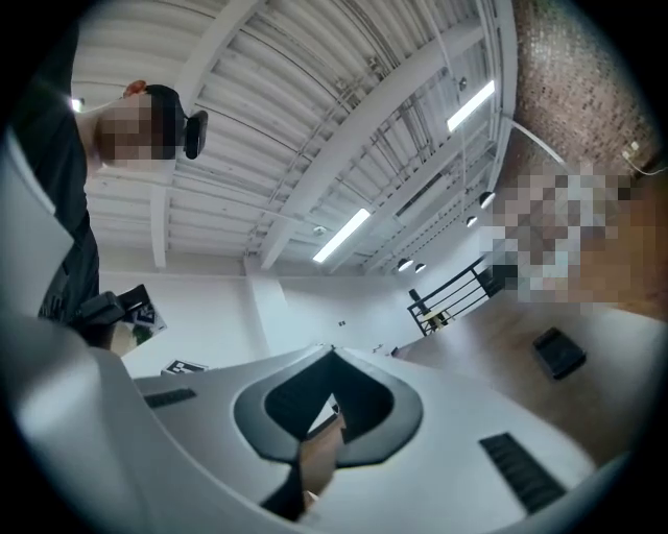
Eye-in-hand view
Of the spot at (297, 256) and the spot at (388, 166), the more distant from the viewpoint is the spot at (297, 256).
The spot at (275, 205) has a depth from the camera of 7.0 feet.
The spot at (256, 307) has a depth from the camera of 7.2 feet.
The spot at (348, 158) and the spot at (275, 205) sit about 4.0 feet from each other.
